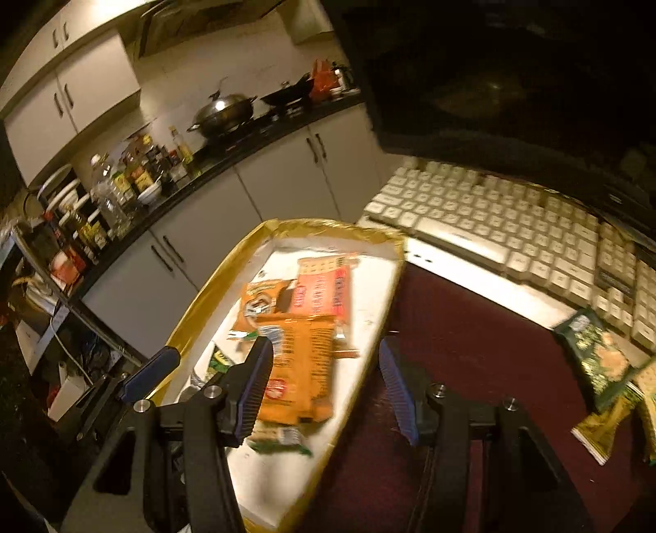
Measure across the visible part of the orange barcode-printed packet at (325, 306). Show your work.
True size ≈ 5.9 cm
Endpoints: (289, 308), (351, 305)
Size in pixels = √((351 − 289)² + (308 − 305)²) = 62 px
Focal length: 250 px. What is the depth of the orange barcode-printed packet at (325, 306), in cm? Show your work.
Depth = focal length × true size ÷ size in pixels = 250 × 5.9 ÷ 62 = 23.8 cm
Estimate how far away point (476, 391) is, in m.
0.156
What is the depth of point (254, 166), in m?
0.894
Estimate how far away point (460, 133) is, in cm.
25.1
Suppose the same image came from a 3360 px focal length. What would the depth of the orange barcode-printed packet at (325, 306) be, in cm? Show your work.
Depth = focal length × true size ÷ size in pixels = 3360 × 5.9 ÷ 62 = 319.7 cm
